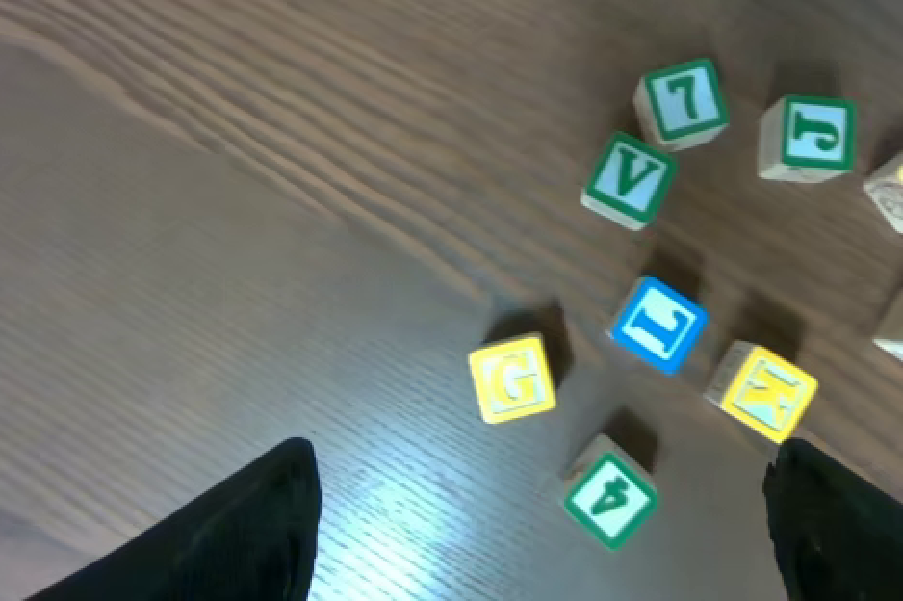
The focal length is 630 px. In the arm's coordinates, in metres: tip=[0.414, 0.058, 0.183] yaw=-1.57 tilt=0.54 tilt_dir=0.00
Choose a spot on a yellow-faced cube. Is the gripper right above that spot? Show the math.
Yellow-faced cube: pixel (509, 368)
Where the gripper would land: (533, 371)
Offset right in the picture ≈ -0.010 m
Offset up in the picture ≈ 0.001 m
Picture right, in the arm's axes = (cos(yaw), sin(yaw)) = (cos(-1.57), sin(-1.57)) = (0.001, -1.000)
Picture up, in the arm's axes = (-sin(yaw), cos(yaw)) = (1.000, 0.001)
Move = offset right * picture right + offset up * picture up = -0.010 * (0.001, -1.000) + 0.001 * (1.000, 0.001) = (0.001, 0.010) m
Target = tip + move = (0.414, 0.058) + (0.001, 0.010) = (0.415, 0.068) m
Distance to move = sqrt(0.001^2 + 0.010^2) = 0.010 m
Lined up (within 0.02 m)? 0.010 < 0.02, so yes
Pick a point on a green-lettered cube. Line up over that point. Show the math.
Green-lettered cube: pixel (805, 122)
Where the gripper would land: (533, 371)
Offset right in the picture ≈ 0.111 m
Offset up in the picture ≈ 0.104 m
Picture right, in the arm's axes = (cos(yaw), sin(yaw)) = (cos(-1.57), sin(-1.57)) = (0.001, -1.000)
Picture up, in the arm's axes = (-sin(yaw), cos(yaw)) = (1.000, 0.001)
Move = offset right * picture right + offset up * picture up = 0.111 * (0.001, -1.000) + 0.104 * (1.000, 0.001) = (0.104, -0.111) m
Target = tip + move = (0.414, 0.058) + (0.104, -0.111) = (0.518, -0.053) m
Distance to move = sqrt(0.104^2 + (-0.111)^2) = 0.152 m
Already lined up (within 0.02 m)? 0.152 >= 0.02, so no
